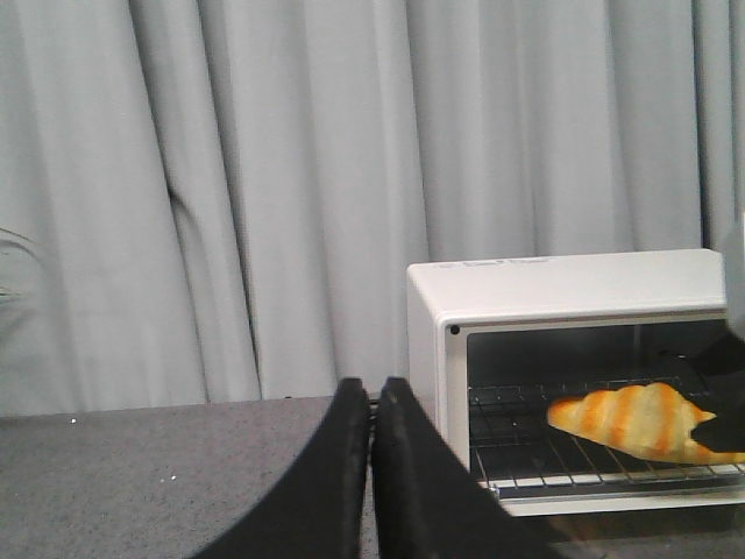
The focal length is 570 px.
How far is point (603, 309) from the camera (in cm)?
46.8
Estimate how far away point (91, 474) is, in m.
0.633
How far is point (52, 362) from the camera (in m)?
0.776
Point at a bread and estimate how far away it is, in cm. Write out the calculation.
Location: (645, 422)
Opposite edges: (644, 458), (650, 384)
Size in the image = sqrt((650 - 644)**2 + (458 - 384)**2) = 74 px
Actual size ~ 6.3 cm
Depth = focal length * actual size / size in the image = 570 * 6.3 / 74 = 48.5 cm
